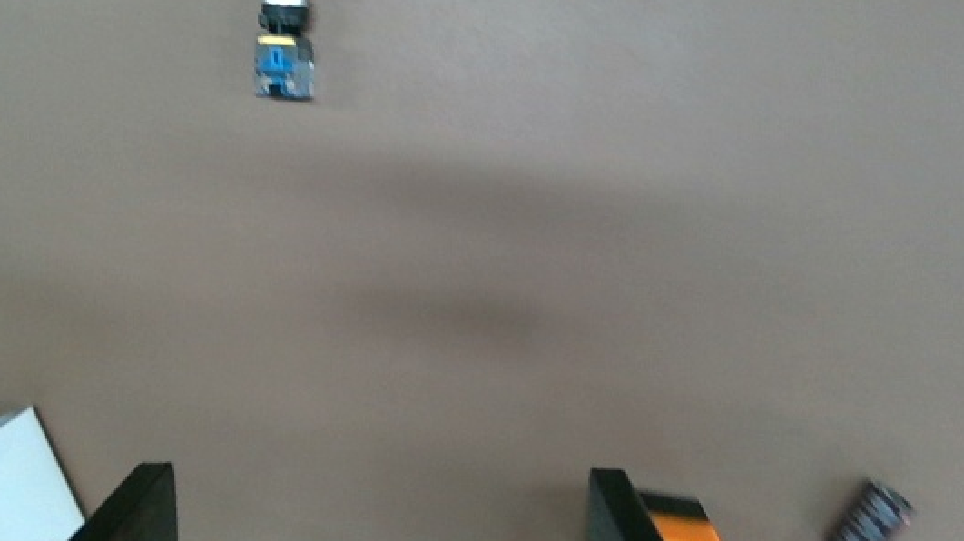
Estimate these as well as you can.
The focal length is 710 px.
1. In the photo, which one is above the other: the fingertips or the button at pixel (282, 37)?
The button at pixel (282, 37) appears above the fingertips in the photo.
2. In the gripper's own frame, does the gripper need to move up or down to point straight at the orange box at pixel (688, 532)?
To aim directly at the orange box at pixel (688, 532), the end effector must shift, in its own frame, down.
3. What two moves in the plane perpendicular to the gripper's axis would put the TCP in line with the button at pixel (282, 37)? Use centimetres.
The in-plane displacement from the gripper axis to the button at pixel (282, 37) amounts to 8.5 cm to the left and 15.0 cm up.
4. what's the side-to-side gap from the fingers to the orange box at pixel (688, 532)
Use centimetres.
To be in line with the orange box at pixel (688, 532), the fingertips should slide 18.9 cm to the right.
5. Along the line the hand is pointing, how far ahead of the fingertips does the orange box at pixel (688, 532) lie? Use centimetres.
The fingertips would draw level with the orange box at pixel (688, 532) after a forward move of 29.8 cm.
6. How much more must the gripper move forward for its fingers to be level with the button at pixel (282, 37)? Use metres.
The fingertips would draw level with the button at pixel (282, 37) after a forward move of 0.312 m.
